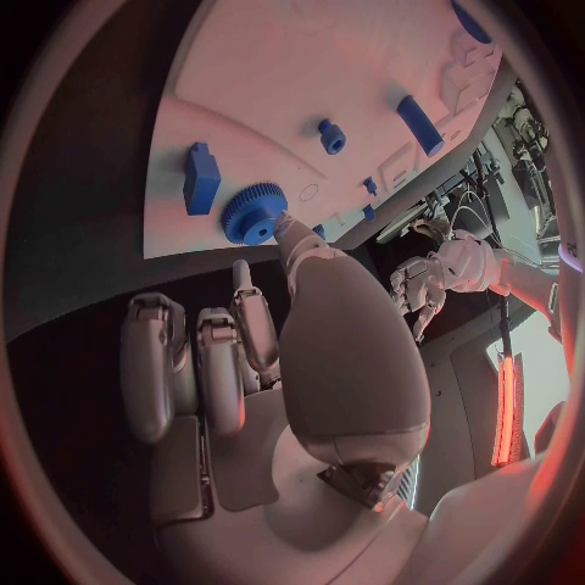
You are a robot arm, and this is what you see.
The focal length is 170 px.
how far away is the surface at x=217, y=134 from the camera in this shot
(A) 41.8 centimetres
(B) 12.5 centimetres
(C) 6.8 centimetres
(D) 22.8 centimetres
C
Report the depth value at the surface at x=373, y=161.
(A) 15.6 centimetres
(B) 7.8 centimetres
A
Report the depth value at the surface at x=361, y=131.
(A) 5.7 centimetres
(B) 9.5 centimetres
B
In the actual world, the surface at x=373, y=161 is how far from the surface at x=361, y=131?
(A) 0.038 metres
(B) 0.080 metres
B
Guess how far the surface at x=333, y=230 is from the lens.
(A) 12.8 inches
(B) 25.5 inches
A
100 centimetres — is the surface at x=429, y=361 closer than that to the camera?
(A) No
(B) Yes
A
